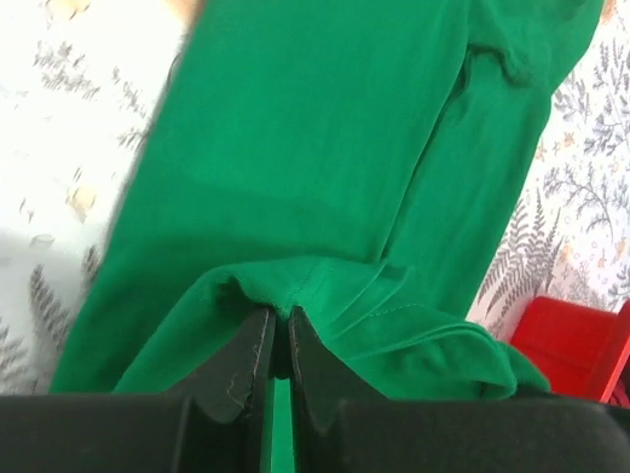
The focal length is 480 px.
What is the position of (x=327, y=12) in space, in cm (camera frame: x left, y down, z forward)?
(-0.5, -9.6, 20.7)

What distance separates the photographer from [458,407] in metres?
0.033

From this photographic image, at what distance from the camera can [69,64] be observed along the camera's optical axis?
0.156 metres

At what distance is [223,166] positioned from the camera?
0.192 metres

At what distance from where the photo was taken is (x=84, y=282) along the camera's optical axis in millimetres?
171

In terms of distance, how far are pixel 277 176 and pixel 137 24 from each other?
79 mm

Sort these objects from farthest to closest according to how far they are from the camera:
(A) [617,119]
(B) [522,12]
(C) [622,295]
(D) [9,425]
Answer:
1. (C) [622,295]
2. (A) [617,119]
3. (B) [522,12]
4. (D) [9,425]

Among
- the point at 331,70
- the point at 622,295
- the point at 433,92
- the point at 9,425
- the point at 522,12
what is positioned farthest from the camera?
the point at 622,295

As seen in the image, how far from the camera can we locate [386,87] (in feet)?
0.768

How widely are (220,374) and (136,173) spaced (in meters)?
0.113

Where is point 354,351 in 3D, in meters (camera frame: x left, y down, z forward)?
(-0.019, 0.055, 0.225)

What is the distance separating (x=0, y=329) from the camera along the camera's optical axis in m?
0.156

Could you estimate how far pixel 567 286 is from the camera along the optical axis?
1.399 ft

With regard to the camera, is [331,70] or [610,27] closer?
[331,70]

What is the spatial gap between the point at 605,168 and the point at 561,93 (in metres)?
0.109

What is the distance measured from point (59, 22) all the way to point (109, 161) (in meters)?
0.047

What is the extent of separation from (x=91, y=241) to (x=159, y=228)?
0.99 inches

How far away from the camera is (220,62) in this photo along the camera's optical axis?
0.605ft

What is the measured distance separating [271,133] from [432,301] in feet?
0.501

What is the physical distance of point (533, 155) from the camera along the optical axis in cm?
31.8

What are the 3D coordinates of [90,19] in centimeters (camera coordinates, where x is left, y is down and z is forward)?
(7.6, -7.3, 15.7)

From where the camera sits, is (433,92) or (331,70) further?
(433,92)
